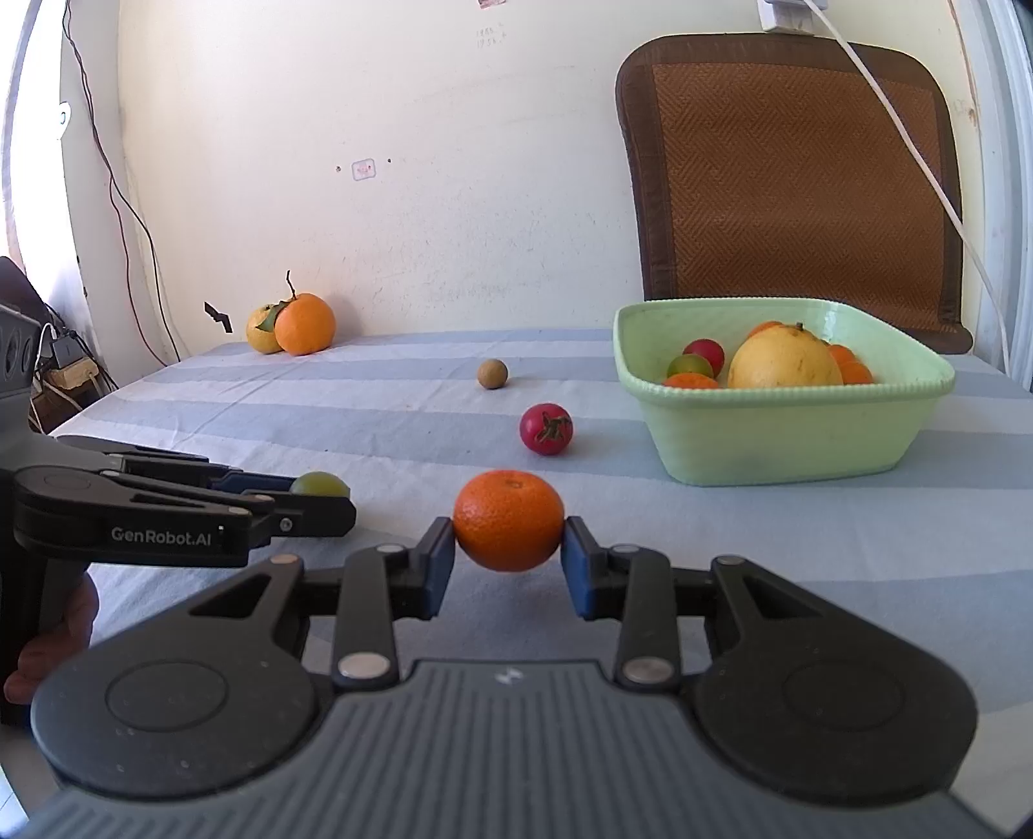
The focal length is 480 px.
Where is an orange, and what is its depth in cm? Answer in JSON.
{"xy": [507, 517], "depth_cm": 13.1}
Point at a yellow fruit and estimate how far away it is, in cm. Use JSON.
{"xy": [780, 356], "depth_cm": 19.9}
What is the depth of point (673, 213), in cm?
43.2
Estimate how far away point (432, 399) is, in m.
0.358
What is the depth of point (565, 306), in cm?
53.5
